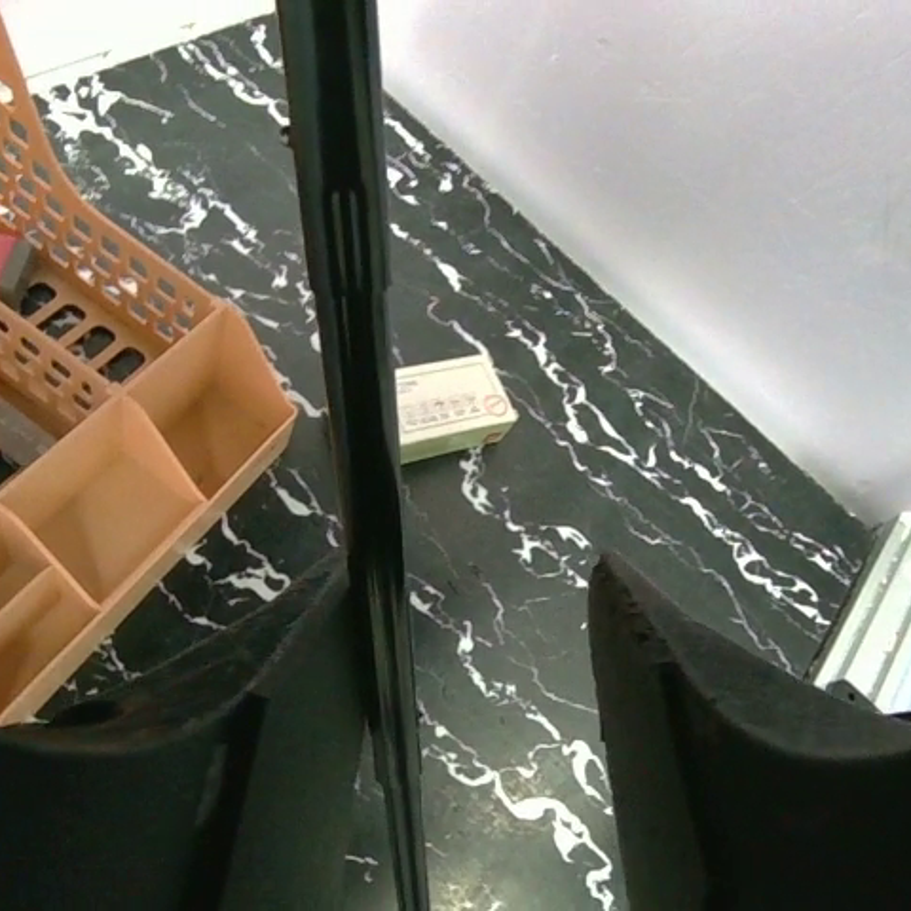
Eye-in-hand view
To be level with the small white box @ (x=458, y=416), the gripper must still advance 0.297 meters.
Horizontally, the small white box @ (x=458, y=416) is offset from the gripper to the left.
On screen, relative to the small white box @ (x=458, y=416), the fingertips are lower.
